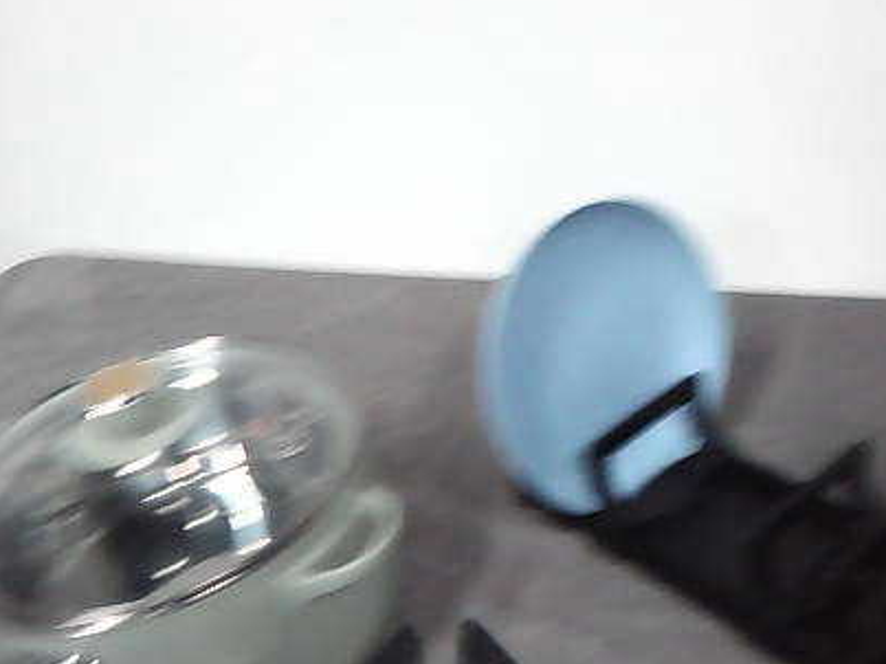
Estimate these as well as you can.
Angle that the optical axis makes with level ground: 31°
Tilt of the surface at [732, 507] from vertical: 89°
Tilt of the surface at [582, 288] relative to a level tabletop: 80°
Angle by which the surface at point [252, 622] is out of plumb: 8°
